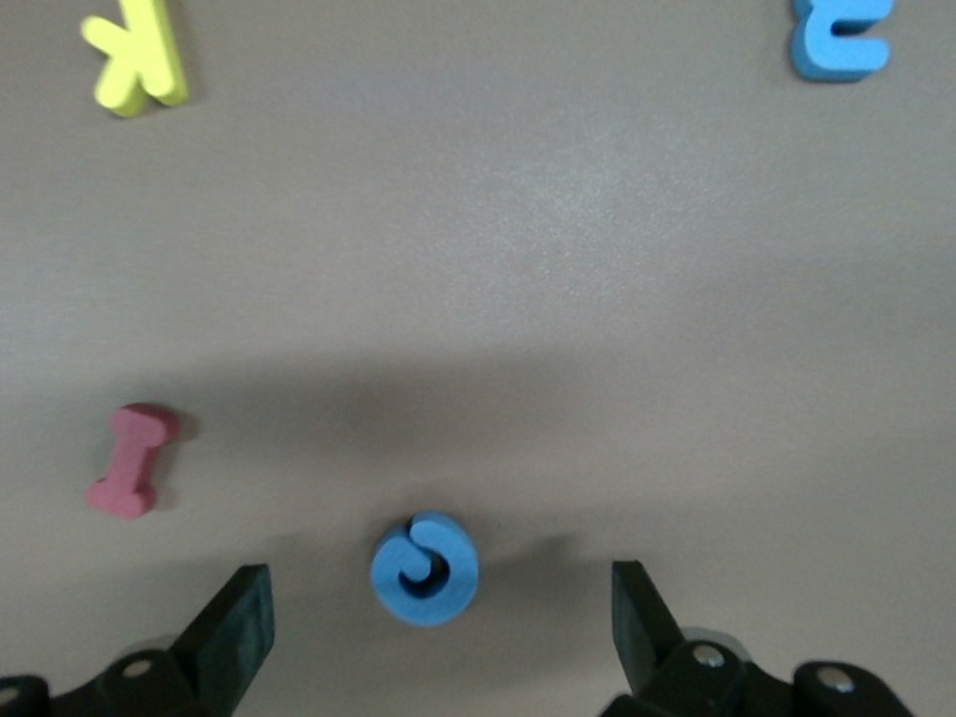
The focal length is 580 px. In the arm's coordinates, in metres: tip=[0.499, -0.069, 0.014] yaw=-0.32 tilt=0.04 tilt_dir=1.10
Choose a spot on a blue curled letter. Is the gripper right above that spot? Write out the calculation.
Blue curled letter: pixel (424, 568)
Going straight down, the gripper lands at: (444, 560)
Offset right in the picture ≈ -0.006 m
Offset up in the picture ≈ -0.003 m
Picture right, in the arm's axes = (cos(yaw), sin(yaw)) = (cos(-0.32), sin(-0.32)) = (0.949, -0.315)
Picture up, in the arm's axes = (-sin(yaw), cos(yaw)) = (0.315, 0.949)
Move = offset right * picture right + offset up * picture up = -0.006 * (0.949, -0.315) + (-0.003) * (0.315, 0.949) = (-0.007, -0.001) m
Target = tip + move = (0.499, -0.069) + (-0.007, -0.001) = (0.492, -0.070) m
Length of the move = sqrt((-0.007)^2 + (-0.001)^2) = 0.007 m
Lined up (within 0.02 m)? 0.007 < 0.02, so yes
